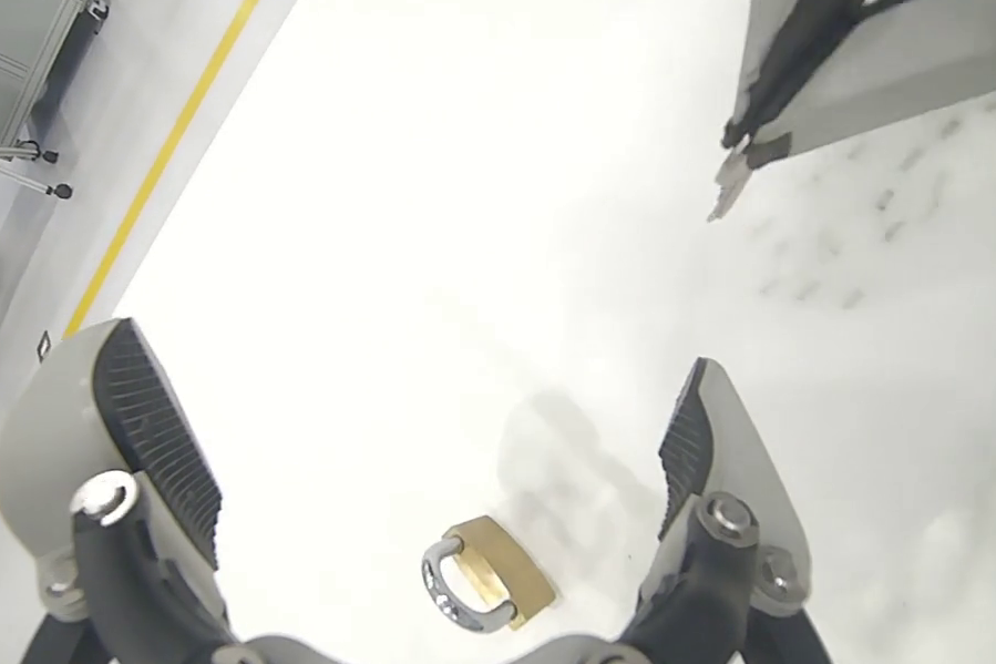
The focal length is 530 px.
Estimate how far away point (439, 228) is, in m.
0.273
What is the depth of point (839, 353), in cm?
17.6
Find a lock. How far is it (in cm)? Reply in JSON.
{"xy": [482, 549], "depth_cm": 21.1}
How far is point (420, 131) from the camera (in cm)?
28.8
